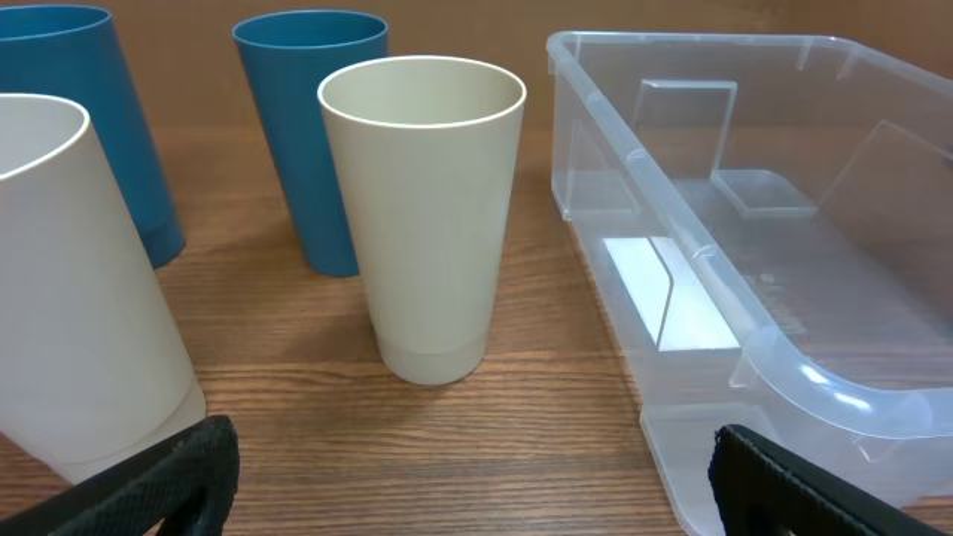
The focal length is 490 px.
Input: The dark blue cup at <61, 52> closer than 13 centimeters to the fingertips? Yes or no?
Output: No.
